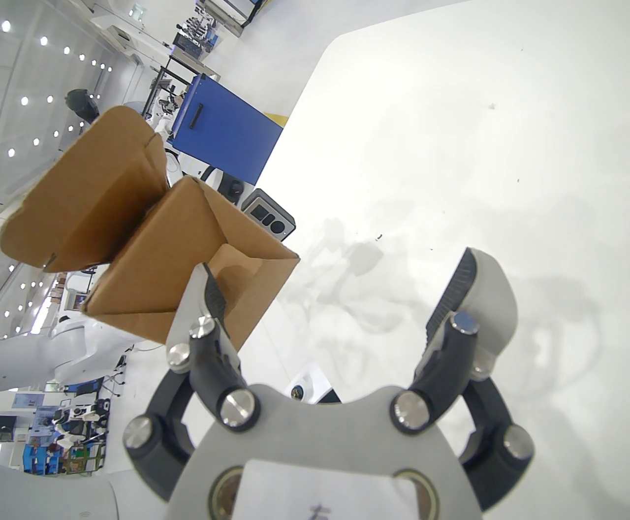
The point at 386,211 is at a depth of 13.6 in.
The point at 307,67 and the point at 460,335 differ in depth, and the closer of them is the point at 460,335.
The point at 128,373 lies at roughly 156.4 in from the camera.
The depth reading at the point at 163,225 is 4.9 in.
